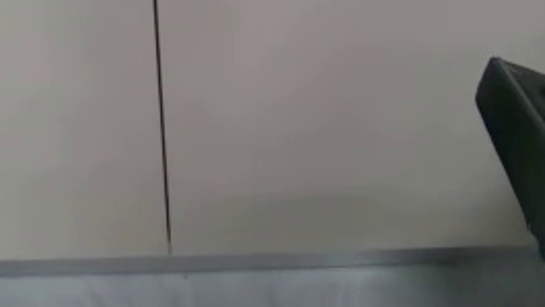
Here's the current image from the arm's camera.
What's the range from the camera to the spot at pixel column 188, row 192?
59.5 centimeters
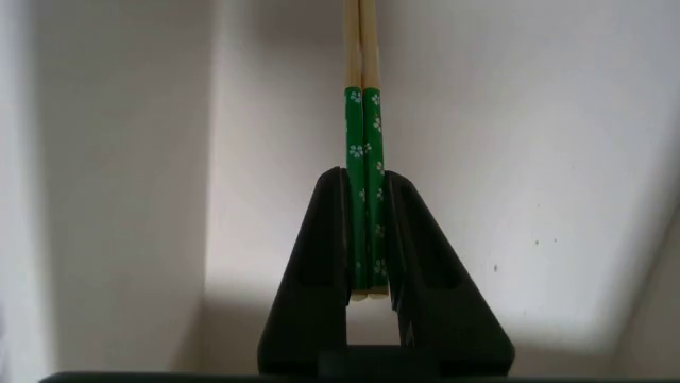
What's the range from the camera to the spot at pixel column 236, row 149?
22.3 centimeters
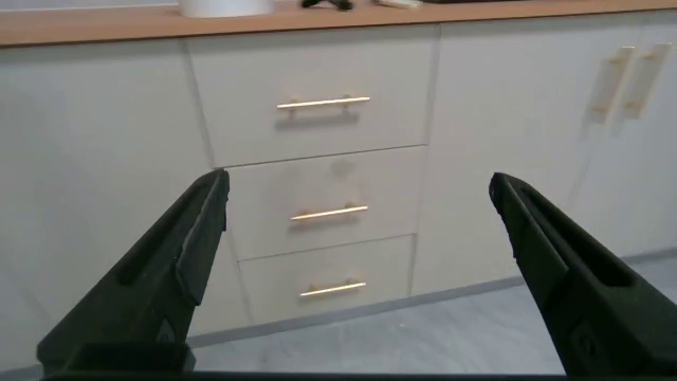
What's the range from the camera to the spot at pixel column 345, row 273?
82.1 centimeters
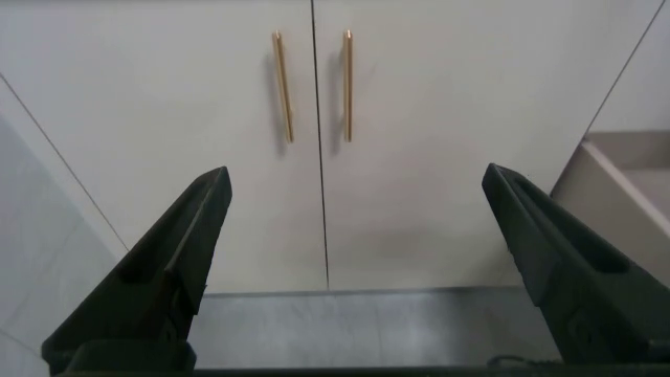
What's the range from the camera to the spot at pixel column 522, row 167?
57.6 centimeters
